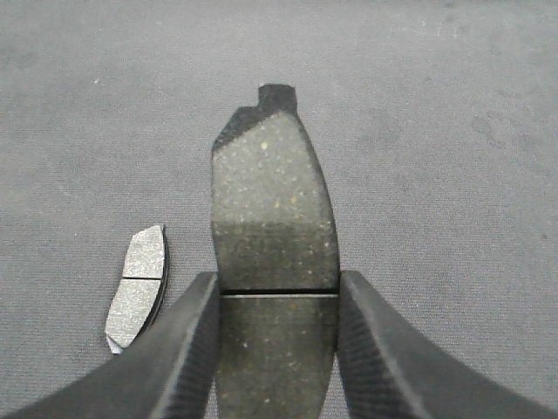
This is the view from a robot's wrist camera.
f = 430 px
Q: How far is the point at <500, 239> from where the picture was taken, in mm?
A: 370
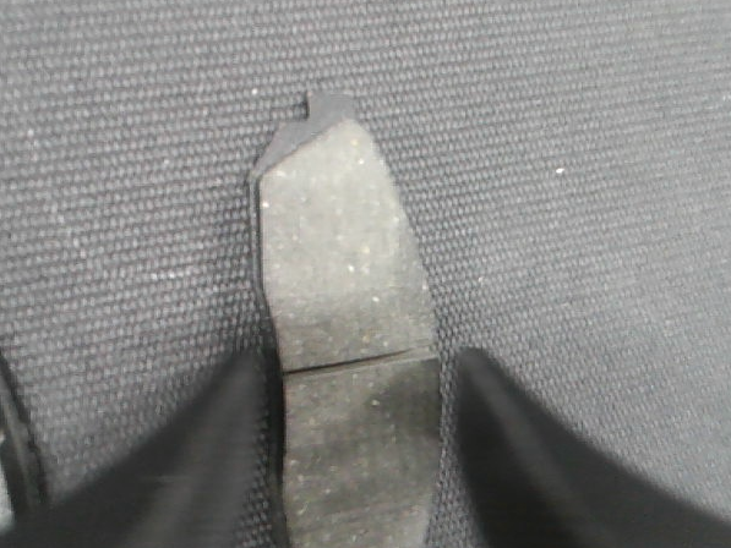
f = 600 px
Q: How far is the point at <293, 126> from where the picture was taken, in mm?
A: 122
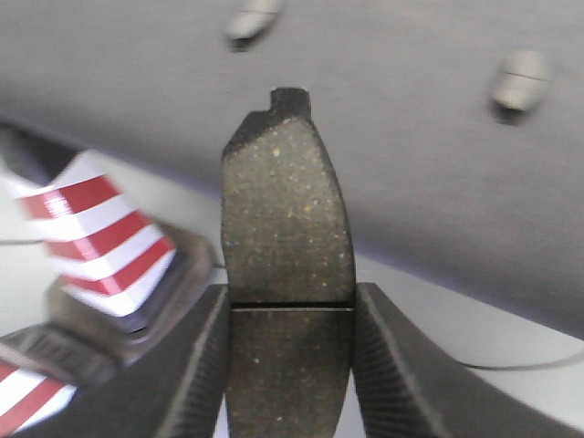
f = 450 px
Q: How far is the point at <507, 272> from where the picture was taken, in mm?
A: 343
